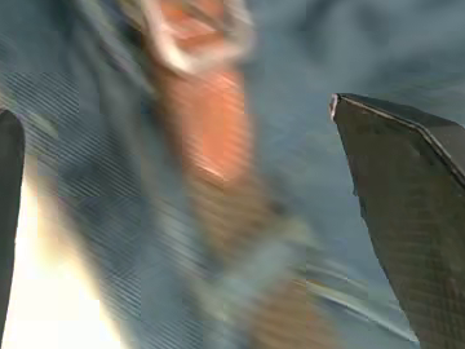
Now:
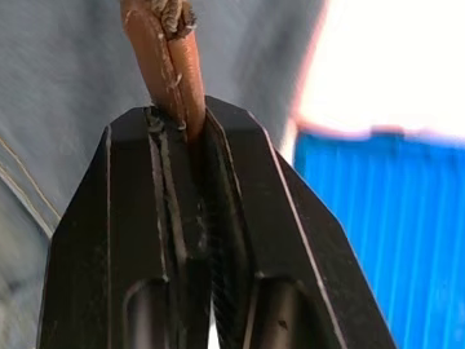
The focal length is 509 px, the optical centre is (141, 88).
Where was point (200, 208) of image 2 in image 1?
on the gripper
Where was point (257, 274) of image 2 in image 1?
on the gripper
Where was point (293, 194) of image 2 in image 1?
on the gripper
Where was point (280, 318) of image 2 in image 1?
on the gripper
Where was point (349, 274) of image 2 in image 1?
on the gripper
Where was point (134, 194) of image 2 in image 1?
on the gripper
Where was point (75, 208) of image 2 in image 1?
on the gripper
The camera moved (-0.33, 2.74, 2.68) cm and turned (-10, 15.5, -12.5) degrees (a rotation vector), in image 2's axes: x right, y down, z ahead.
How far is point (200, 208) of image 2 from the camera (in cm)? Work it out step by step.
Match in image 1: it moves with the camera, so can't triangulate
Depth ≈ 6.7 cm
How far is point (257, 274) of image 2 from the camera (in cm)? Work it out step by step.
Match in image 1: it moves with the camera, so can't triangulate
Depth ≈ 5.7 cm
